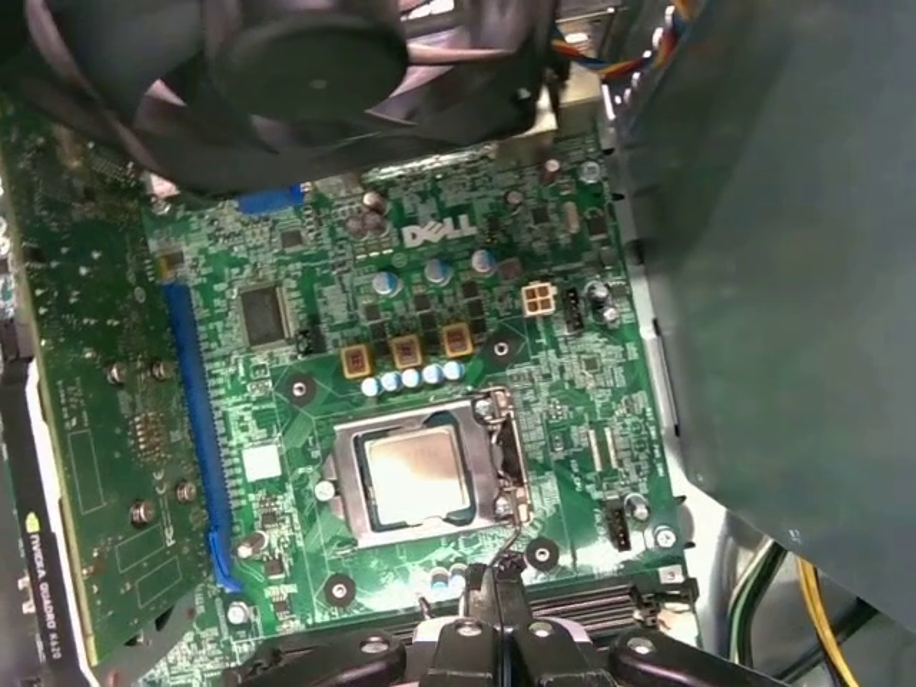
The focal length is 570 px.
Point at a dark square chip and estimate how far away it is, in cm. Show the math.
Location: (262, 301)
Opposite edges: (258, 286), (268, 344)
Apparent size = sqrt((268 - 258)^2 + (344 - 286)^2) = 59 px
Physical size: about 2.1 cm
Distance = focal length * physical size / apparent size = 570 * 2.1 / 59 = 20.3 cm
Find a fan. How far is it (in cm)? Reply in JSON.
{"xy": [231, 96], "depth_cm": 10.8}
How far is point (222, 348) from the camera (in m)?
0.210
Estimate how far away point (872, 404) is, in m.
0.096
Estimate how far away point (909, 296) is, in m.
0.082
